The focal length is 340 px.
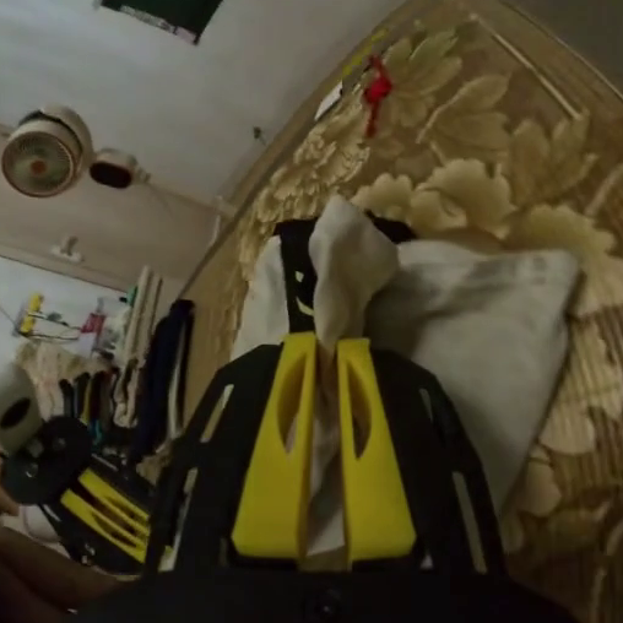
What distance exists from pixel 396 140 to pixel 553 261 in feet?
0.78

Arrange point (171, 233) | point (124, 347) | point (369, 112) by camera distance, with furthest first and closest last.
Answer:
1. point (171, 233)
2. point (124, 347)
3. point (369, 112)

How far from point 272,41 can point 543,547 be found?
250.7 cm

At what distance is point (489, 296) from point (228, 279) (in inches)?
22.22

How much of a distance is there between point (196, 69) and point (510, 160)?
8.037 ft

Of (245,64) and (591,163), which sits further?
(245,64)

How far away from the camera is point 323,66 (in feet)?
6.46

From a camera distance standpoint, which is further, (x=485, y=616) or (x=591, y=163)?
(x=591, y=163)

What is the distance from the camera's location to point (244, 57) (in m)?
1.88

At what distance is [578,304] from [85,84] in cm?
291.6

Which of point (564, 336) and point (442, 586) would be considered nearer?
point (442, 586)

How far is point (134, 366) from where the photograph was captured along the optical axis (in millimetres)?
1089

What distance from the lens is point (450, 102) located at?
0.918 feet

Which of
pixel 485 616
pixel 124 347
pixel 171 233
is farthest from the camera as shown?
pixel 171 233

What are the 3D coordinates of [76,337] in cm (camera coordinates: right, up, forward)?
(-149.3, -13.5, 189.5)

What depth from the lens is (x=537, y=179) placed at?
0.19 metres

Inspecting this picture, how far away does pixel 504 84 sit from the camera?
9.01 inches

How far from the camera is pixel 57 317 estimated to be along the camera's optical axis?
1.91 m

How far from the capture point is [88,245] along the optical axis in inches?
86.12

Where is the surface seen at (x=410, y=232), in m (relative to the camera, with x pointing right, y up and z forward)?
(0.083, 0.069, 0.282)

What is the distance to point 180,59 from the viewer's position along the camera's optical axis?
6.047ft

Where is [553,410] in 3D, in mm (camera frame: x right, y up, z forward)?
(131, -51, 151)

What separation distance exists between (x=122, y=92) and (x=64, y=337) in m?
1.71
